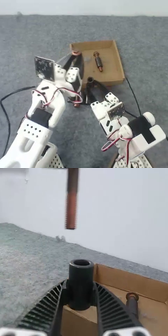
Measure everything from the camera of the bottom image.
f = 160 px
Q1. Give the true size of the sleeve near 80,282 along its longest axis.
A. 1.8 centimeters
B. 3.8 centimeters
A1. B. 3.8 centimeters

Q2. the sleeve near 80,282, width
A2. 2.0 centimeters.

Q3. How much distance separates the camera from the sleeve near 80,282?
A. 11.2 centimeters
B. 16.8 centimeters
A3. A. 11.2 centimeters

